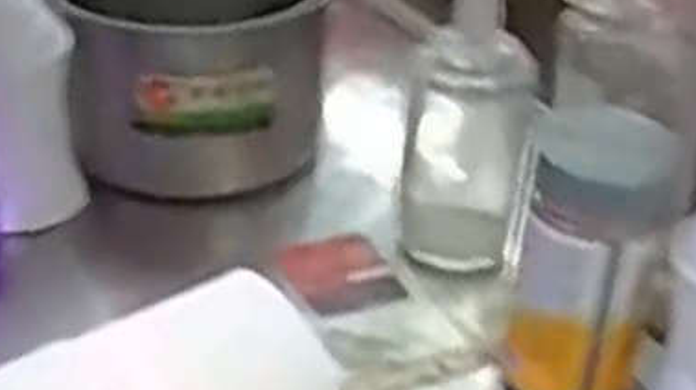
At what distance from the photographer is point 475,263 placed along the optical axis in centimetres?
64.6

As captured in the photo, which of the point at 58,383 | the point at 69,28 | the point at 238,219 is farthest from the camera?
the point at 238,219

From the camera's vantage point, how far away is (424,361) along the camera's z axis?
58.7 centimetres

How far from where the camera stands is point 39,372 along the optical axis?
18.97 inches

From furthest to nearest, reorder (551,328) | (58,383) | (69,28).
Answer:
1. (69,28)
2. (551,328)
3. (58,383)

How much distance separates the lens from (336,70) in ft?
3.043

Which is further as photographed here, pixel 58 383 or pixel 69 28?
pixel 69 28

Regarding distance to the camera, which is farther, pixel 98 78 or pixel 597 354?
pixel 98 78

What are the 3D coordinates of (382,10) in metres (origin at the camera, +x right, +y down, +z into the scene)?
(0.021, -0.115, 0.919)

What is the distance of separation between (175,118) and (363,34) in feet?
0.946

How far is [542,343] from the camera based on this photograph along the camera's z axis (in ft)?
1.786

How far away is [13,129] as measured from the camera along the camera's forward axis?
65.1 centimetres

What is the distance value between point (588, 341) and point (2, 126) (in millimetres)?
276

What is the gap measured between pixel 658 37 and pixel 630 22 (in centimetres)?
1.4

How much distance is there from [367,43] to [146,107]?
300 millimetres

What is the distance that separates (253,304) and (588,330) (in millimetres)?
121

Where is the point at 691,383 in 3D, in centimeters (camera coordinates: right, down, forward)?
(12.0, 6.6, 52.3)

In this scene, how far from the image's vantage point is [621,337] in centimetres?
55.1

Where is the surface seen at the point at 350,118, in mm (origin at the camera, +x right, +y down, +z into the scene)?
(2, -50, 966)

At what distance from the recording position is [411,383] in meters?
0.572

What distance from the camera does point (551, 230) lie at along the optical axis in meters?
0.528

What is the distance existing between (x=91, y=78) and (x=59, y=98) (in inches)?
0.69
